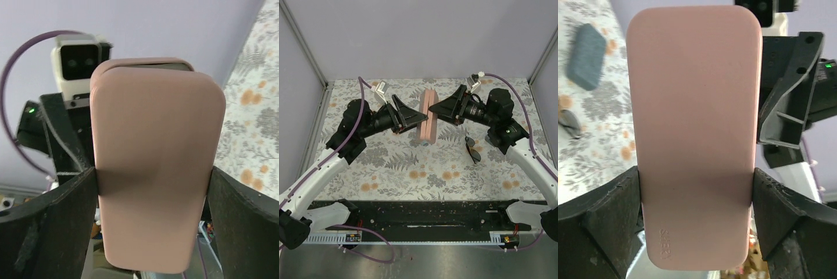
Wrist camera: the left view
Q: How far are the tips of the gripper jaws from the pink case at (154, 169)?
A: Looks like 1.9 cm.
